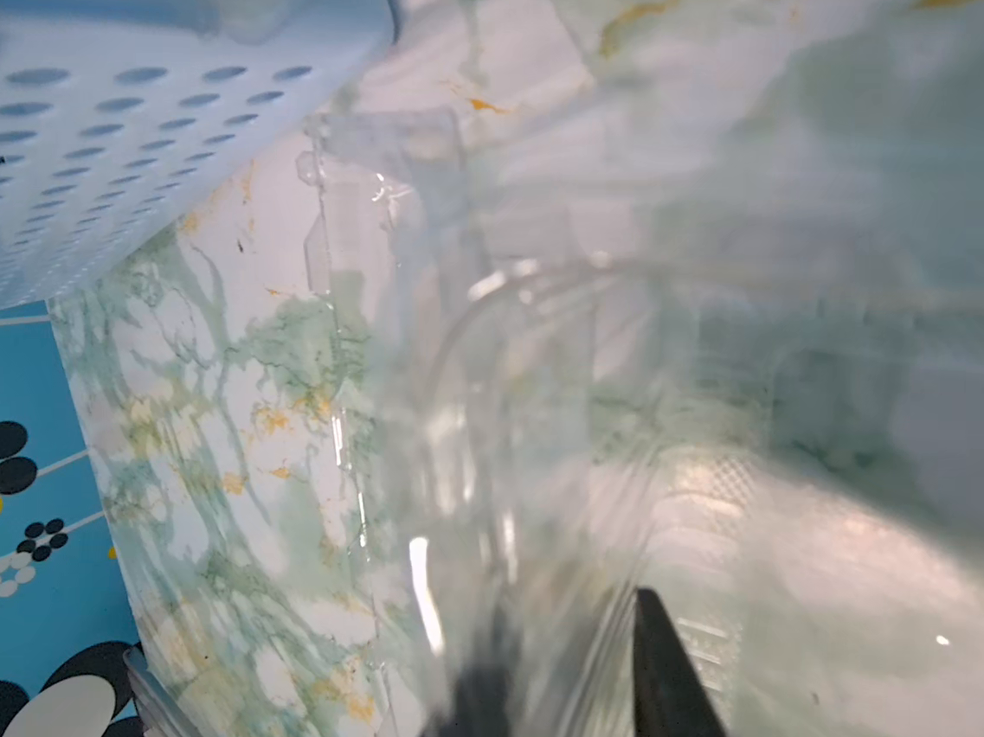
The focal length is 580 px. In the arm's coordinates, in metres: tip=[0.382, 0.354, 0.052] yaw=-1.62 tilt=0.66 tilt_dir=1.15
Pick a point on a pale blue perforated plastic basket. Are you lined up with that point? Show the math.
Pale blue perforated plastic basket: pixel (23, 111)
Where the gripper would land if lowered vertically: (658, 513)
Gap right in the image ≈ -0.100 m
Gap up in the image ≈ 0.076 m
Image right, in the arm's axes = (cos(yaw), sin(yaw)) = (cos(-1.62), sin(-1.62)) = (-0.049, -0.999)
Image up, in the arm's axes = (-sin(yaw), cos(yaw)) = (0.999, -0.049)
Move = gap right × image right + gap up × image up = -0.100 × (-0.049, -0.999) + 0.076 × (0.999, -0.049) = (0.081, 0.096) m
Target = tip + move = (0.382, 0.354) + (0.081, 0.096) = (0.463, 0.450) m
Distance to move = √(0.081² + 0.096²) = 0.126 m
Lined up (within 0.02 m)? 0.126 ≥ 0.02, so no
